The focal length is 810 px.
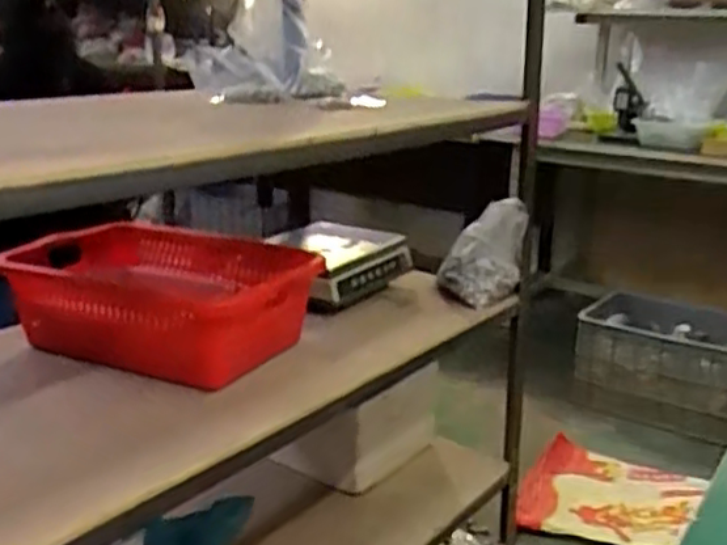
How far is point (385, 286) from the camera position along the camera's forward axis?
1.69m

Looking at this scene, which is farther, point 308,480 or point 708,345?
point 708,345

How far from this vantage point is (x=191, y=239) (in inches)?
59.52

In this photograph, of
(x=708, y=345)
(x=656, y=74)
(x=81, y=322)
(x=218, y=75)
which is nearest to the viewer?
(x=81, y=322)

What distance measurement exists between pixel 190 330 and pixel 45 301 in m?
0.28

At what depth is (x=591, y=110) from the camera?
8.309 feet

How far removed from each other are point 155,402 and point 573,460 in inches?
47.85

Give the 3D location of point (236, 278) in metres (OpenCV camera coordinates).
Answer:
(-0.220, 0.010, 1.418)

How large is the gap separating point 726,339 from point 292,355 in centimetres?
136.0

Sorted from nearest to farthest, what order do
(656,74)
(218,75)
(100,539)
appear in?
(100,539) → (218,75) → (656,74)

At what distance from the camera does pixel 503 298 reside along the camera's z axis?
154.4 cm

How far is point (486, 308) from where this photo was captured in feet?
5.06

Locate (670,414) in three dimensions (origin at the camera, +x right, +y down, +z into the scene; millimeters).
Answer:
(844, 392, 2211)

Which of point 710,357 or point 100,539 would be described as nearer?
point 100,539

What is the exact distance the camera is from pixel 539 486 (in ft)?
6.71

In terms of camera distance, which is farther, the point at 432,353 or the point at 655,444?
the point at 655,444

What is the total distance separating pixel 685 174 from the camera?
7.861ft

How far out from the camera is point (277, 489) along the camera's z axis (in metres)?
1.76

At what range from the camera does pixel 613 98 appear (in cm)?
241.0

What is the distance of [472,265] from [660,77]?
115.3 cm

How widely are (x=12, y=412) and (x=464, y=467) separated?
2.968 ft

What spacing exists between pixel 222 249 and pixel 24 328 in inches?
13.96

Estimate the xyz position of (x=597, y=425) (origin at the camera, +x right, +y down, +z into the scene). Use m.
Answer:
(0.646, 0.420, 2.217)
